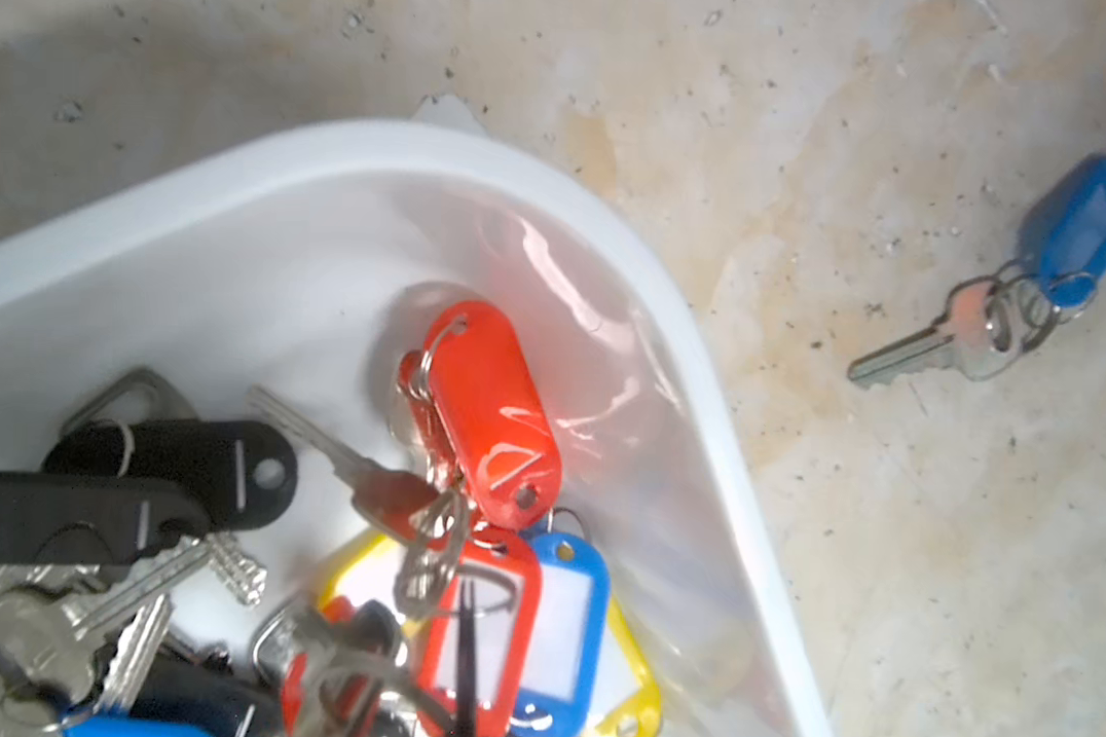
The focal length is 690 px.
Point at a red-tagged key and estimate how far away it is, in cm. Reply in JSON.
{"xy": [476, 379], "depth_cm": 14.6}
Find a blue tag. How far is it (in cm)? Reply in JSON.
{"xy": [564, 646], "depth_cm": 15.3}
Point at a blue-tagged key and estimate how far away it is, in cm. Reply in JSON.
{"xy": [1078, 230], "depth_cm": 18.9}
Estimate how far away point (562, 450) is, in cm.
15.8
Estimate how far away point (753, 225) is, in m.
0.170
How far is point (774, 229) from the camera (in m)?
0.171
